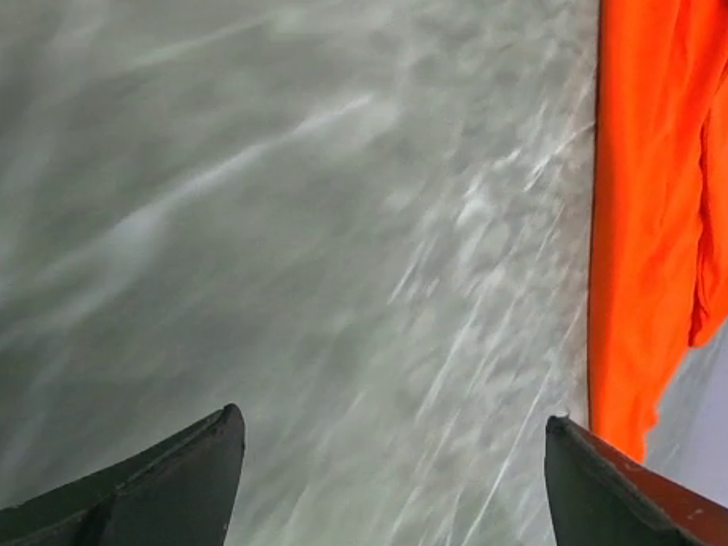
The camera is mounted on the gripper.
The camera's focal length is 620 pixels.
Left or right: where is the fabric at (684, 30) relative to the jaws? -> right
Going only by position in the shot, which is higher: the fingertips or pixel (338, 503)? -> the fingertips
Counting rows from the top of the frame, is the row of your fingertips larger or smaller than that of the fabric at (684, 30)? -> larger
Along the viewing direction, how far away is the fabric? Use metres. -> around 0.317 m
